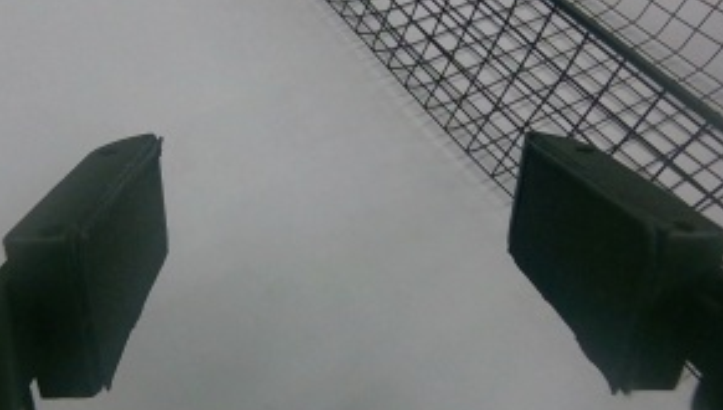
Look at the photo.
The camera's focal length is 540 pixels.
### Say how far the surface at column 195, row 324 is from the surface at column 411, row 98. Report lengths in centimeters. Format: JSON
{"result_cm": 13.5}

### How far from the camera would you say the surface at column 480, row 391 is? Report lengths in centimeters. Format: JSON
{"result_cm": 17.2}

### From this vantage point, how far off is the surface at column 346, row 63? Report lengths in centimeters. Format: JSON
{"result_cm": 24.8}

### Checking: how far is the surface at column 480, row 391 from the surface at column 262, row 217? Report lengths in centimeters. Format: JSON
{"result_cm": 9.2}

